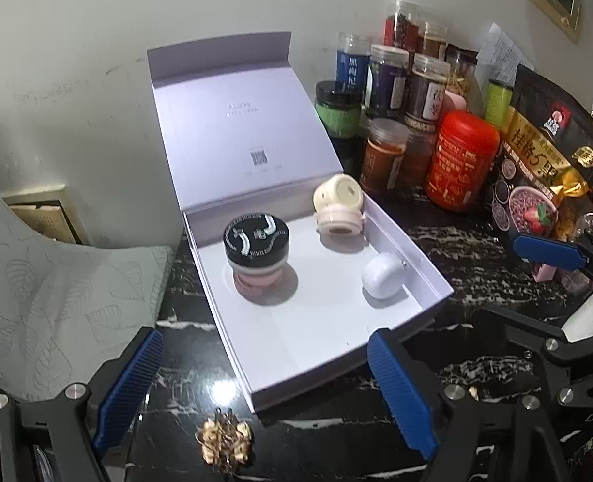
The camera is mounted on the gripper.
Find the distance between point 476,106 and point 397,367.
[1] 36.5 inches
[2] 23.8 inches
[2] 23.8 inches
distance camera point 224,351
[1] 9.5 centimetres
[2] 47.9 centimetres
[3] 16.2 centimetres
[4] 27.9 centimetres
[4] 27.9 centimetres
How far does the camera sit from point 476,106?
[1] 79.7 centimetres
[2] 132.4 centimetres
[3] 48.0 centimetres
[3] 48.0 centimetres
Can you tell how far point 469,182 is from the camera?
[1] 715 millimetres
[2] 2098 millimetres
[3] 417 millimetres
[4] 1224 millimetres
[3] 417 millimetres
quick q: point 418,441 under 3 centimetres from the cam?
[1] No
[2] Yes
[1] No
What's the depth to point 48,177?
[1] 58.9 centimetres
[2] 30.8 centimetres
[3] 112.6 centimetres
[1] 58.9 centimetres
